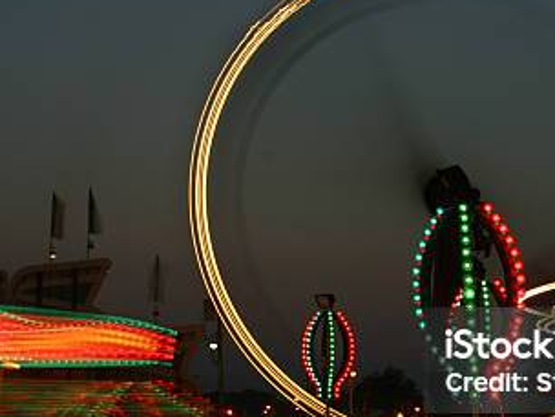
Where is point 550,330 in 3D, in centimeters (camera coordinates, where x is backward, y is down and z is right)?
(-2719, 235, 528)

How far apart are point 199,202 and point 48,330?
14432 millimetres

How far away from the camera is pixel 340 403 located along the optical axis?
6089 cm

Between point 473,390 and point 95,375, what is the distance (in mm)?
39719

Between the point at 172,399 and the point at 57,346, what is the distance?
11402 millimetres

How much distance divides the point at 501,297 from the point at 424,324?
2102 mm

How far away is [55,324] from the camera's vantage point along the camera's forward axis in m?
38.0

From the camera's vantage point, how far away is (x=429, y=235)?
92.7ft

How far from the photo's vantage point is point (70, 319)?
1546 inches

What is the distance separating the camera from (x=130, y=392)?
4792 centimetres

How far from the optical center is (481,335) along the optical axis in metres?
26.1

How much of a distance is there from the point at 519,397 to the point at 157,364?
15432 millimetres

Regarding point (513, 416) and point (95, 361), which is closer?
point (513, 416)

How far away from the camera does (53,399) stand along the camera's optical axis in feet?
139

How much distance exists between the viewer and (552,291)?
75.6 feet

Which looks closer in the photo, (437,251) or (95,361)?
(437,251)

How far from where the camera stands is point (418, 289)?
2810cm

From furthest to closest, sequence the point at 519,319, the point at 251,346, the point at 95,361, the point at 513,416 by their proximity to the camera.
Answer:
the point at 95,361
the point at 513,416
the point at 519,319
the point at 251,346

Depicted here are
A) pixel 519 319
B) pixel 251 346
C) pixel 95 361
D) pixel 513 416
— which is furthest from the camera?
pixel 95 361

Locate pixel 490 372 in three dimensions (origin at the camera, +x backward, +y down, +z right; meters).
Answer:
(-27.34, 3.18, 4.13)

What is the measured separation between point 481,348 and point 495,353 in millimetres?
1045

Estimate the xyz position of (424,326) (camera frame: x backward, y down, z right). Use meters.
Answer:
(-28.24, 2.36, 2.94)
